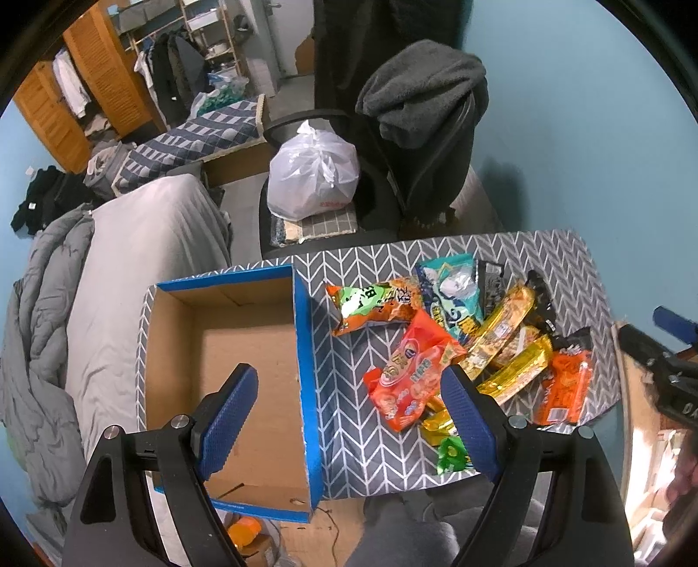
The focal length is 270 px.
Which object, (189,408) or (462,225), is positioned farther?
(462,225)

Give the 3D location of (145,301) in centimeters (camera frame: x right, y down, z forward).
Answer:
(-41.0, 1.8, 43.1)

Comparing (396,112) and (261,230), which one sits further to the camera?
(261,230)

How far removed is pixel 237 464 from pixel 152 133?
2.400 metres

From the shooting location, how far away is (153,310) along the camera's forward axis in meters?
0.305

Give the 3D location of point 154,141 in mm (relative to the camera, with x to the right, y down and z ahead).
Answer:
(-1353, -1063, 1282)

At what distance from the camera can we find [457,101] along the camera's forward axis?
10.95 inches

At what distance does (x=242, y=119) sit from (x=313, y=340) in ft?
4.616

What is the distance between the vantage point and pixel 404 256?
0.428 metres

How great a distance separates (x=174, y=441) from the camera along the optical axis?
62mm

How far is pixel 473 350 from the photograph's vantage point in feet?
0.776

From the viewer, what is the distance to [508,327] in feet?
0.770

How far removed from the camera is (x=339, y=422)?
33.7 cm

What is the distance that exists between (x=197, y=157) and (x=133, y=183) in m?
0.499

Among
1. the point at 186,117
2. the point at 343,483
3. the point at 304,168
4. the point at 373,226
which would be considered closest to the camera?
the point at 343,483

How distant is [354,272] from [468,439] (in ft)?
1.162

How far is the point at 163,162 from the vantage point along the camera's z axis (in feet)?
3.767

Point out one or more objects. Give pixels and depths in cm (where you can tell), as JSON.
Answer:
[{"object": "red packet", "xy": [408, 377]}, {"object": "office chair", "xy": [388, 194], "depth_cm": 74.9}, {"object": "grey chevron table", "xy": [349, 441], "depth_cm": 32.7}, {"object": "teal bag", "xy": [452, 290], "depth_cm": 34.8}, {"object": "orange packet", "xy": [563, 388], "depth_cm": 20.0}, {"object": "white plastic bag", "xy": [312, 175], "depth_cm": 60.6}]
